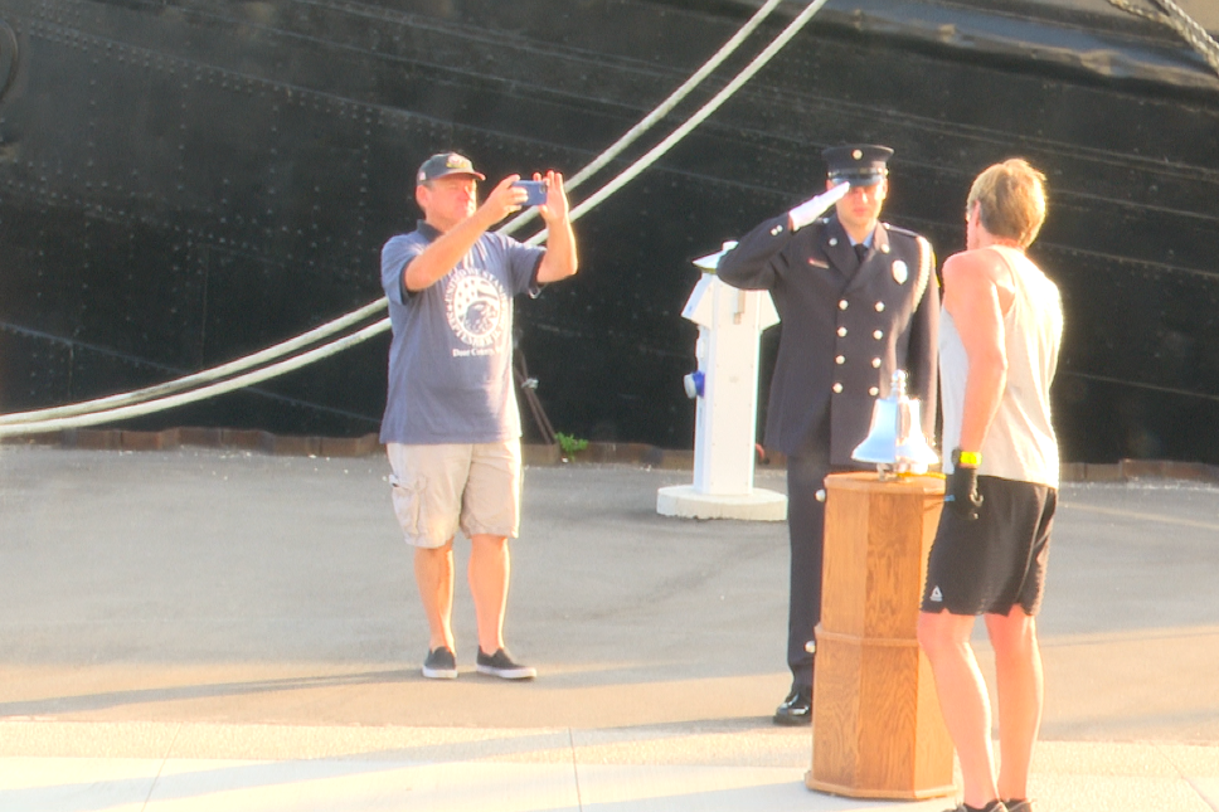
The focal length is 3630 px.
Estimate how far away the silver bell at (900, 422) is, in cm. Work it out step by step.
Endpoints: (895, 369), (895, 474)
Actual size ≈ 24.2 cm
Size in pixels = 474 − 369 = 105 px
Distance from the camera = focal length × actual size ÷ size in pixels = 3630 × 24.2 ÷ 105 = 836.6 cm
